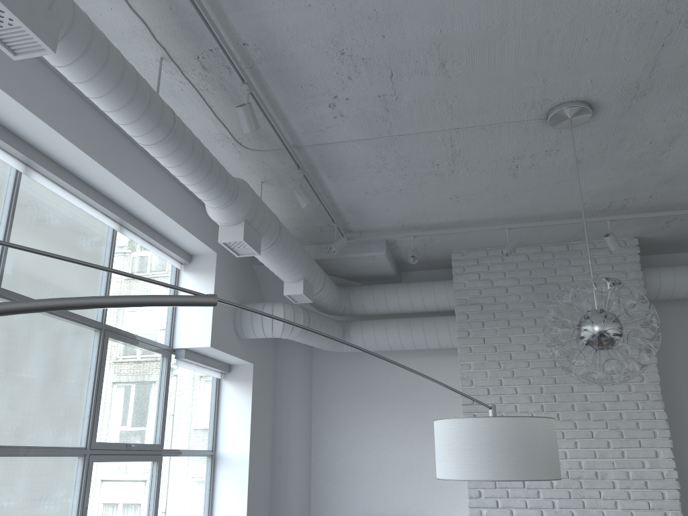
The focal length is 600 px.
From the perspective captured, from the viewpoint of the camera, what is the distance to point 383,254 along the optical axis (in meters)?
5.43

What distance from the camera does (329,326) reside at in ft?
18.3

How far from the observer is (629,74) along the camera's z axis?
3.10 metres

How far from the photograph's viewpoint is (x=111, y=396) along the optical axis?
1298 inches

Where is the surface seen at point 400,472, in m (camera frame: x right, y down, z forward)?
(0.55, 2.08, 5.77)

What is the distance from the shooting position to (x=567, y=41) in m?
2.85

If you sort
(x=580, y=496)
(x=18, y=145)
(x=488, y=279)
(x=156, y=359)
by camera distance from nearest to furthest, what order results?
(x=18, y=145), (x=580, y=496), (x=488, y=279), (x=156, y=359)

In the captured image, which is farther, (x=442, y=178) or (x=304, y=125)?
(x=442, y=178)

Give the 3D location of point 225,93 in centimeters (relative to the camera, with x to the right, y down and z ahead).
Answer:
(-65, -90, 325)

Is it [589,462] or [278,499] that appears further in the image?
[278,499]

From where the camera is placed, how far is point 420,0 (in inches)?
102

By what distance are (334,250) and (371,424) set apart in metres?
2.11

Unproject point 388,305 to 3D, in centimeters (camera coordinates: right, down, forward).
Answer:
(44, 47, 585)

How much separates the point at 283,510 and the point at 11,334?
1608 centimetres

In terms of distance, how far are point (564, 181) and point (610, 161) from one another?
36 cm

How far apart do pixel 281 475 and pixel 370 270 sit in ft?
7.08

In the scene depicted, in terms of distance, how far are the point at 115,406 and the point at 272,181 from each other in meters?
32.2

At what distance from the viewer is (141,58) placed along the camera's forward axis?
116 inches

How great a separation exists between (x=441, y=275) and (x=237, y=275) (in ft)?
7.28

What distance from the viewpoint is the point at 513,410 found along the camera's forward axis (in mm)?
5165

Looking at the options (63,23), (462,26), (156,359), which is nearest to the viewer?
(63,23)

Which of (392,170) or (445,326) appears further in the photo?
(445,326)

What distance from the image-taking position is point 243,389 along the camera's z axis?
5.45 meters
